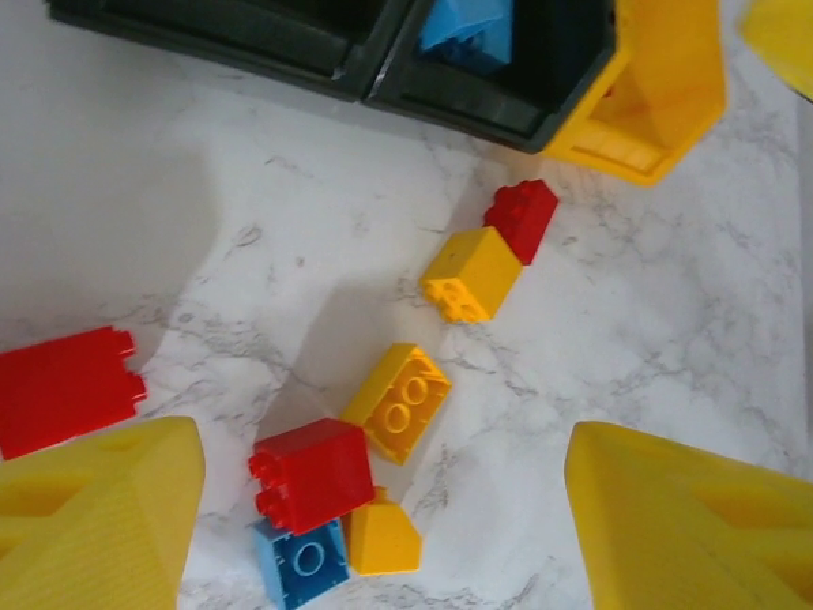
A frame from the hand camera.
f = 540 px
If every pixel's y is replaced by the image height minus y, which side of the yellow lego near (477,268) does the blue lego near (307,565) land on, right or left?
left
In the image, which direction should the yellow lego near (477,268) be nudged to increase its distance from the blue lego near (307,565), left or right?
right
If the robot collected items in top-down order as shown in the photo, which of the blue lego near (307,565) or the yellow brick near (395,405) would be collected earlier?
the yellow brick
